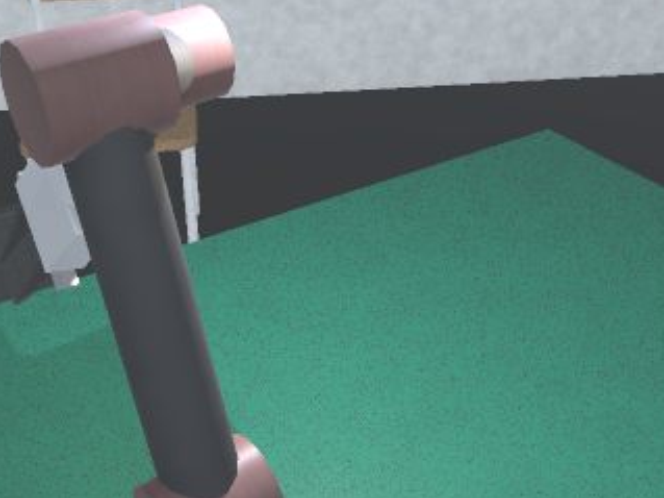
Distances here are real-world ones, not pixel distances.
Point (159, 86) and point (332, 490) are 448 mm apart.
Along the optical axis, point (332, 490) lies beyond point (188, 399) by 301 mm.
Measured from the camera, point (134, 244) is 354 mm away.
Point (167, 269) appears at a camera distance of 365 mm.
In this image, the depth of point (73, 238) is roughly 545 mm.
